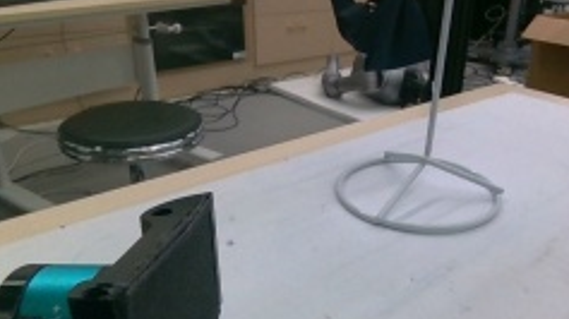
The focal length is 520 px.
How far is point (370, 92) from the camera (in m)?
2.545
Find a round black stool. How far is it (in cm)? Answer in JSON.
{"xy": [133, 133], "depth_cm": 112.0}
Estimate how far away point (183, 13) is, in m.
2.526
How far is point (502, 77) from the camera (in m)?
3.160
